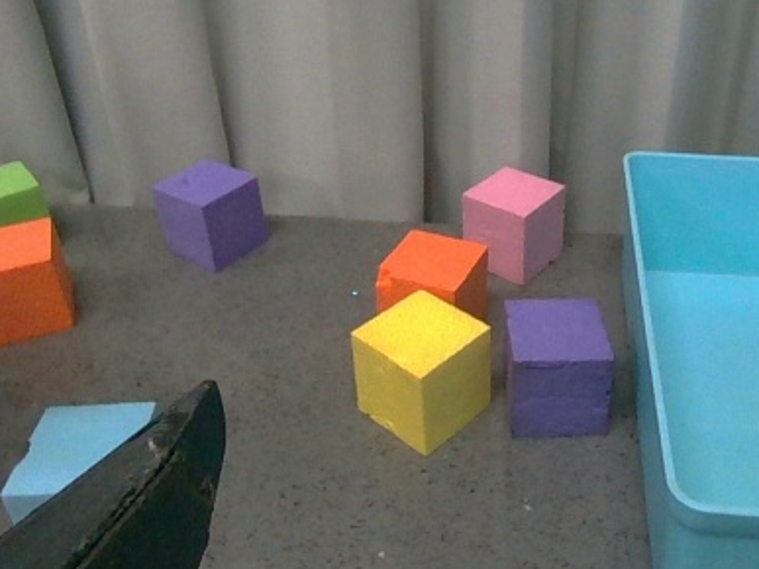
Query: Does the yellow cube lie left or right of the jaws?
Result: Left
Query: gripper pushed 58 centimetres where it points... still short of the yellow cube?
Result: No
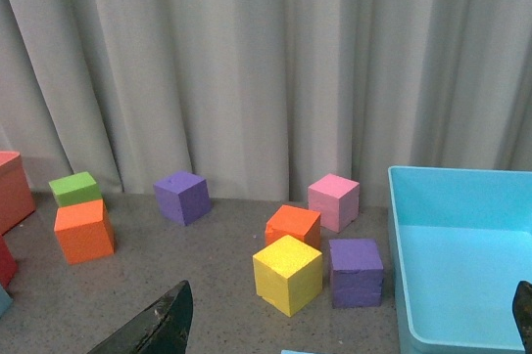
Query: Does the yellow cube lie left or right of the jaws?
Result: Left
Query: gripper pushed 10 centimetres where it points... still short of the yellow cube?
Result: Yes
